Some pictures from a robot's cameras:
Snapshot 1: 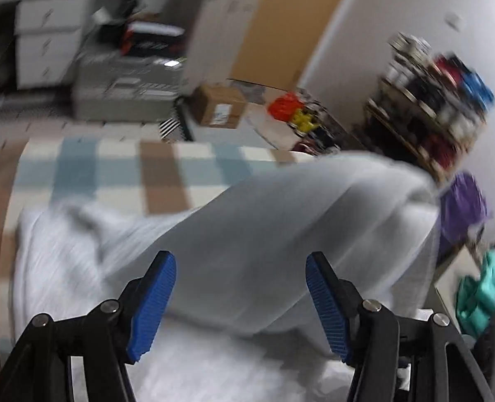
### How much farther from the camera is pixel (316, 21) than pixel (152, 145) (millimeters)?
1251 mm

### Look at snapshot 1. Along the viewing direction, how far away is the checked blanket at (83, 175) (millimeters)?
254 mm

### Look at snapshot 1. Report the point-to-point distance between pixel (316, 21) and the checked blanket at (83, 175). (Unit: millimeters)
2067 mm

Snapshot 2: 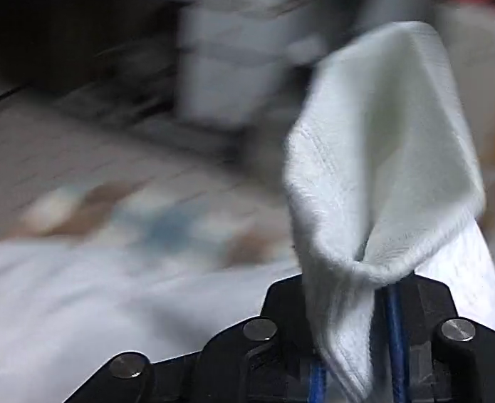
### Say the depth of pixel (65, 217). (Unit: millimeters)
556 mm

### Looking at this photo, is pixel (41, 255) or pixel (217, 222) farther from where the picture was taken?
Pixel (217, 222)

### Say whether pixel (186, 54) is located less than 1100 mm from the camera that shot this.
No

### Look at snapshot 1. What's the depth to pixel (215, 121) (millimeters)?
1179 mm

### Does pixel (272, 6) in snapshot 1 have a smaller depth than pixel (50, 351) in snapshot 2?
No

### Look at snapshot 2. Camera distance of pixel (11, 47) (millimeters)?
1778 mm

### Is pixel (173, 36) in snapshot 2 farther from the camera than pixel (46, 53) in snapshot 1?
Yes

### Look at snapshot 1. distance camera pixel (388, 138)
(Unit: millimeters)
1300 mm

